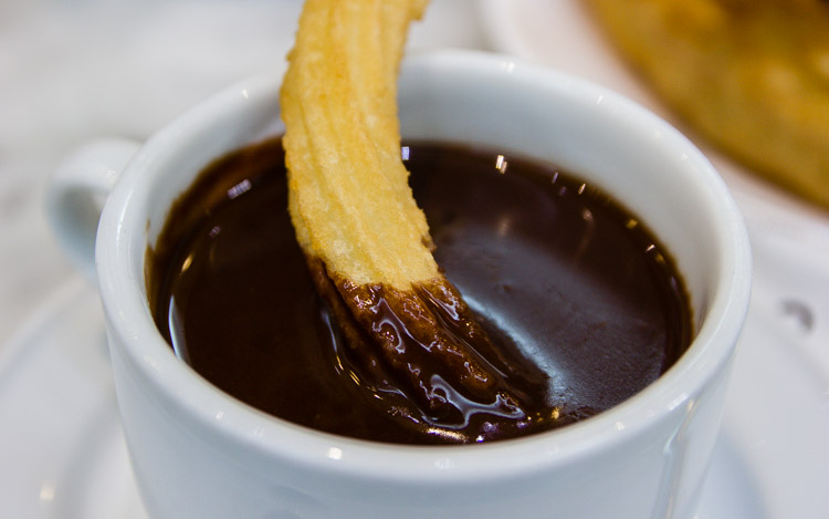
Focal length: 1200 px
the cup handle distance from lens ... 18.7 cm.
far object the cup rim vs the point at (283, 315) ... The point at (283, 315).
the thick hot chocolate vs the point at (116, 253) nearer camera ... The point at (116, 253).
